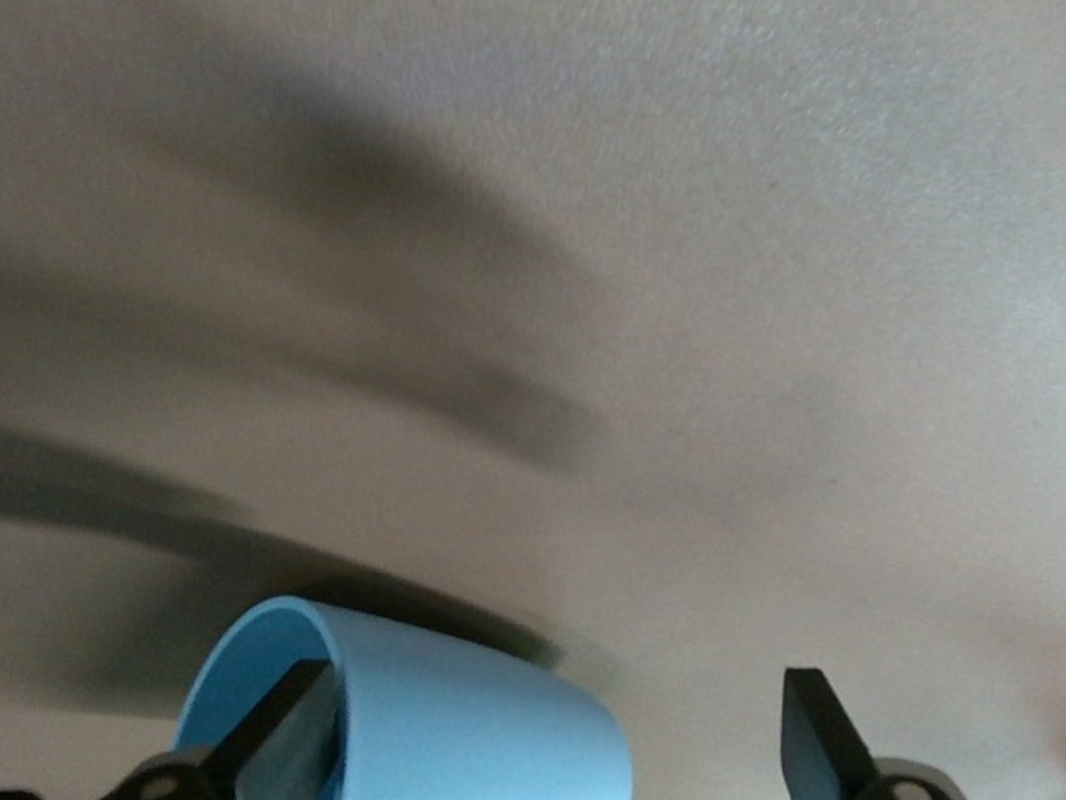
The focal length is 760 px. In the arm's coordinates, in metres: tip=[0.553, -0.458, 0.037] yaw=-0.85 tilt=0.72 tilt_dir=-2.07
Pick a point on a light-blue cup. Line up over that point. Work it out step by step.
Light-blue cup: pixel (482, 771)
Where the gripper would land: (515, 544)
Offset right in the picture ≈ -0.020 m
Offset up in the picture ≈ -0.012 m
Picture right, in the arm's axes = (cos(yaw), sin(yaw)) = (cos(-0.85), sin(-0.85)) = (0.660, -0.751)
Picture up, in the arm's axes = (-sin(yaw), cos(yaw)) = (0.751, 0.660)
Move = offset right × picture right + offset up × picture up = -0.020 × (0.660, -0.751) + (-0.012) × (0.751, 0.660) = (-0.022, 0.007) m
New position = tip + move = (0.553, -0.458) + (-0.022, 0.007) = (0.531, -0.451) m
Length of the move = √((-0.022)² + 0.007²) = 0.023 m
Lined up already (within 0.02 m)? 0.023 ≥ 0.02, so no
